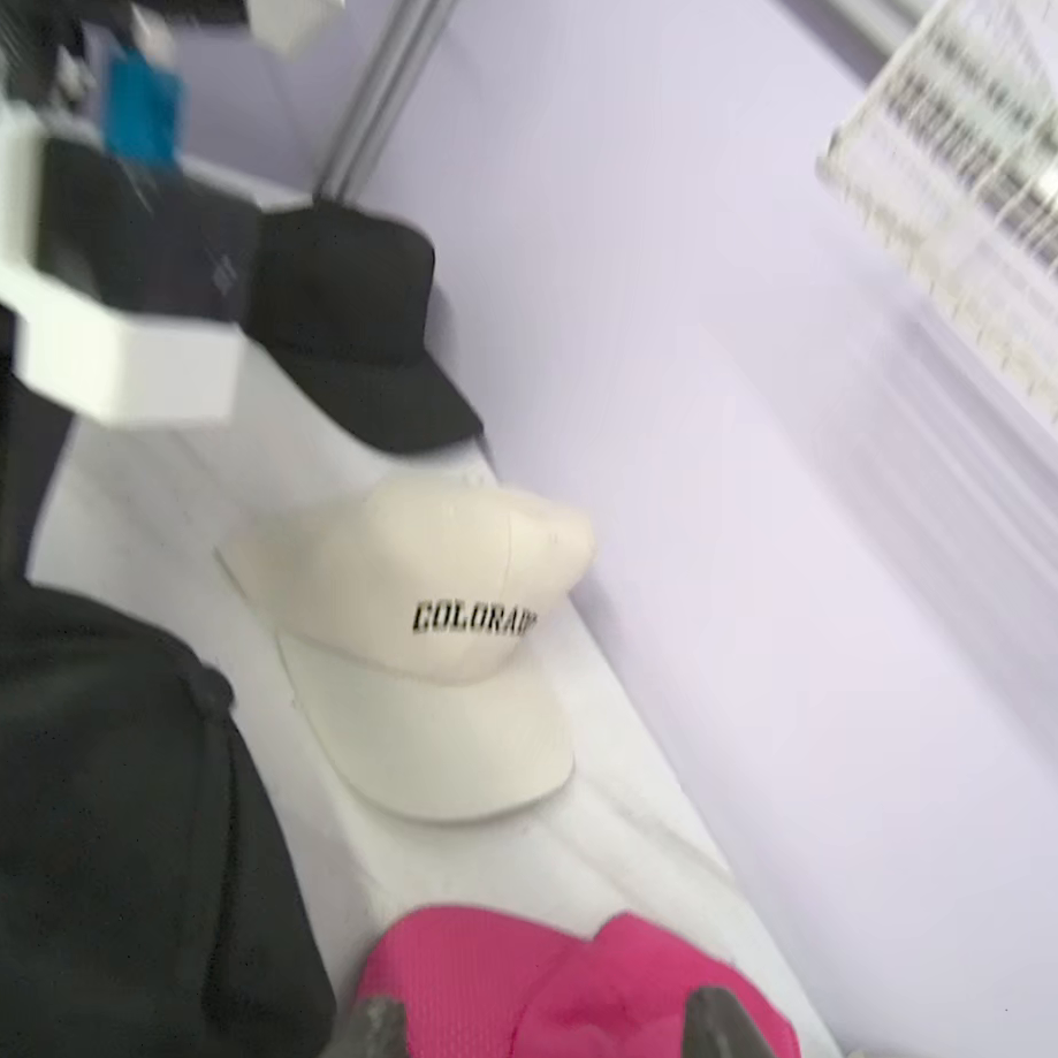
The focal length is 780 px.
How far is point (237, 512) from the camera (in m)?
0.453
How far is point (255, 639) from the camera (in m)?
0.409
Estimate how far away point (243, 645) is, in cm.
40.1
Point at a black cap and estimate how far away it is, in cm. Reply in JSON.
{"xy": [348, 265], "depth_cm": 55.8}
